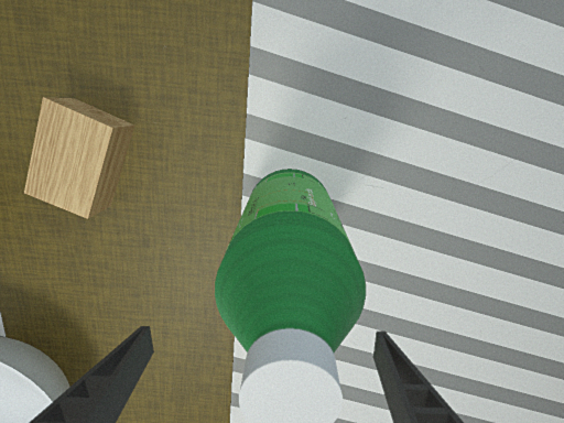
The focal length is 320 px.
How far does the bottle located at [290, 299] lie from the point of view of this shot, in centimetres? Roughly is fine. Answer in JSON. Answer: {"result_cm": 11}
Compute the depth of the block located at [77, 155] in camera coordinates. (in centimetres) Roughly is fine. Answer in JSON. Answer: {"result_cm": 22}
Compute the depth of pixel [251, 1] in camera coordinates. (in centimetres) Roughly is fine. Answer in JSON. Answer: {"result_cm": 22}
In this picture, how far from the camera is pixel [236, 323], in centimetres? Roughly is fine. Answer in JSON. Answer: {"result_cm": 12}
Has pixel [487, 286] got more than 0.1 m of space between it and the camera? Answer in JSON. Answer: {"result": true}
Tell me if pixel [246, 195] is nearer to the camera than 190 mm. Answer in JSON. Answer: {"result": false}
